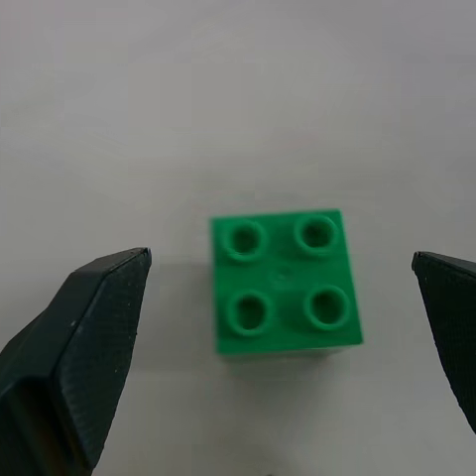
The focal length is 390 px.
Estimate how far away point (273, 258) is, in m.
0.10
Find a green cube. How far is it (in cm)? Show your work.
Pixel: (285, 283)
Endpoints: (279, 213), (289, 351)
Size in pixels = √((289 - 279)² + (351 - 213)²) = 138 px
Physical size ≈ 3.6 cm
Depth = focal length × physical size / size in pixels = 390 × 3.6 / 138 = 10.2 cm
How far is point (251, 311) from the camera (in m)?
0.10
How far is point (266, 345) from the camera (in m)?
0.09
